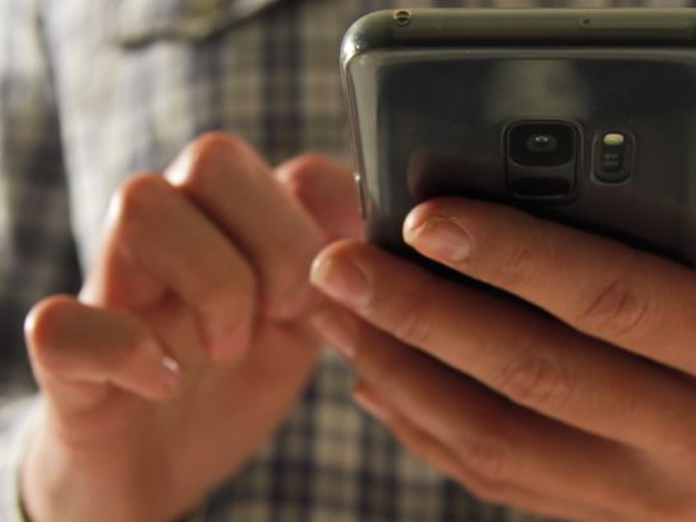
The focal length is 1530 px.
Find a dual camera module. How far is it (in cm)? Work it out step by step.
Location: (561, 159)
Opposite edges: (506, 160), (630, 155)
Apparent size = √((630 − 506)² + (160 − 155)²) = 124 px
Physical size ≈ 2.3 cm
Depth = focal length × physical size / apparent size = 1530 × 2.3 / 124 = 28.4 cm
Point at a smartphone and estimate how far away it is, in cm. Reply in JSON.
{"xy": [548, 118], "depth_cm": 27.4}
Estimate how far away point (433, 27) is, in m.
0.261
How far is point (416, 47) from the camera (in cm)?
26.2
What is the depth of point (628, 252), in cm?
29.4
